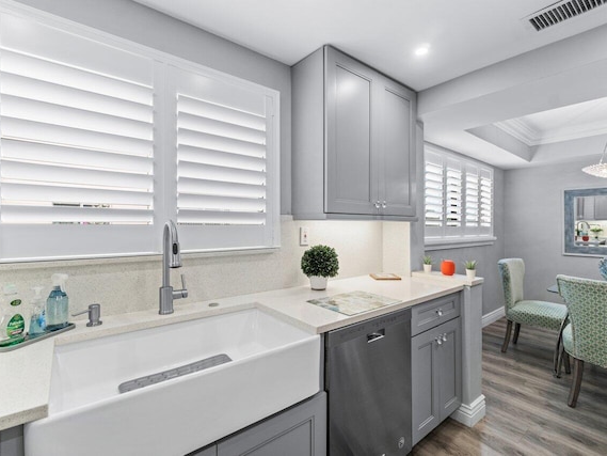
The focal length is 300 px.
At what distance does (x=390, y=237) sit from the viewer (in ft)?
8.64

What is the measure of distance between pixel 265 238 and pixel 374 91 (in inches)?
49.3

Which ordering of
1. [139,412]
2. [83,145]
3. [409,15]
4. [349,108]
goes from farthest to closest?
[349,108] > [409,15] > [83,145] > [139,412]

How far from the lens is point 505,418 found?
2.13 meters

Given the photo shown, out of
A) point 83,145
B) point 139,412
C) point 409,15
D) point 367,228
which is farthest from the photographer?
point 367,228

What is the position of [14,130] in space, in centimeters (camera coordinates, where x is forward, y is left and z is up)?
(118, 111, 37)

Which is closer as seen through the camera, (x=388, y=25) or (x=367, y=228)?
(x=388, y=25)

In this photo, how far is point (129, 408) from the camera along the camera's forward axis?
0.85 m

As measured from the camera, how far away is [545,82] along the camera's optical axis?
183 centimetres

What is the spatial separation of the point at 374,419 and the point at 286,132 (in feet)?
5.71

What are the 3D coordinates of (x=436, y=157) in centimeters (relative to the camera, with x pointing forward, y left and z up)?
(330, -147, 77)

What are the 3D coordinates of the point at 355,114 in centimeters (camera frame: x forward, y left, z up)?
(196, -34, 73)

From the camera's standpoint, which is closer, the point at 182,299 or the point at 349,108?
the point at 182,299

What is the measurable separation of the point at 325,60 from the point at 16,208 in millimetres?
1670

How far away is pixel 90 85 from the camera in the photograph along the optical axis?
1338mm

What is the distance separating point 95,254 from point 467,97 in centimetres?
244

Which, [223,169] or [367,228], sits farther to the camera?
[367,228]

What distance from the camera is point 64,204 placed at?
1.29 m

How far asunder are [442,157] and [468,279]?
5.58 ft

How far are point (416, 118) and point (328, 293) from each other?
5.23ft

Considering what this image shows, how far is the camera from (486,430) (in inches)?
79.2

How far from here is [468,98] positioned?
2106mm

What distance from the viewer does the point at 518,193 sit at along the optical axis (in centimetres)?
456
